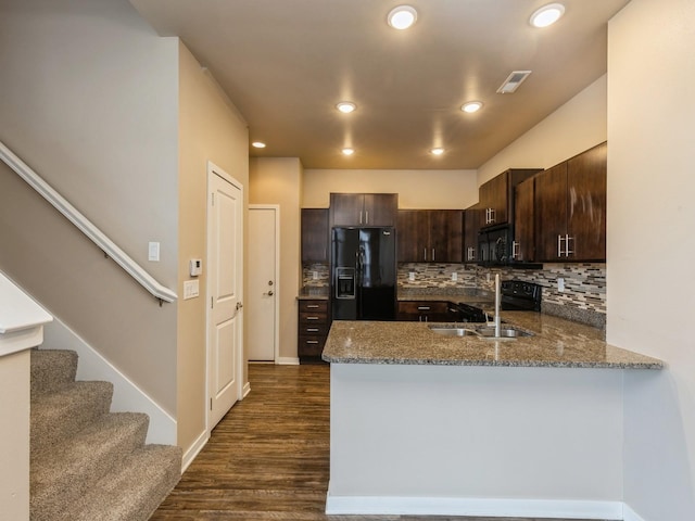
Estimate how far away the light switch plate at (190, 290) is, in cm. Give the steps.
Edge pixels: (191, 279), (191, 298)
Actual span ~ 13.2 cm
Span in pixels = 298 - 279 = 19 px
Focal length ~ 360 px
Depth = focal length * actual span / span in pixels = 360 * 13.2 / 19 = 250.1 cm
